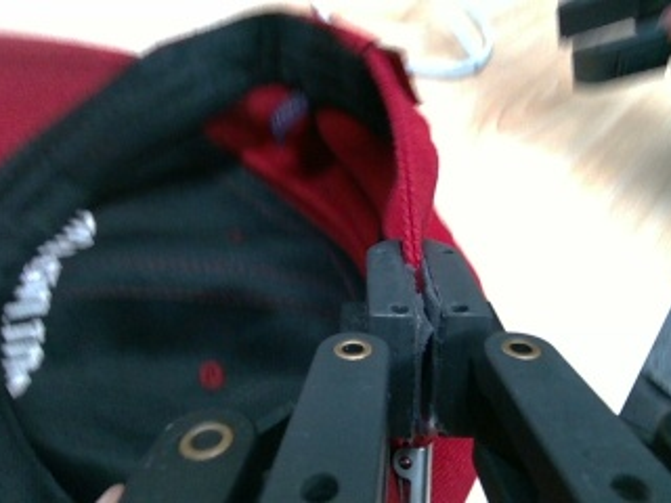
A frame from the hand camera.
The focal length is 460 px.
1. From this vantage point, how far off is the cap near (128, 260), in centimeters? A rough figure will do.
17
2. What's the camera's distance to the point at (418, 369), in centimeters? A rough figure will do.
8
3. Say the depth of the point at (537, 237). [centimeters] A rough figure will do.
23
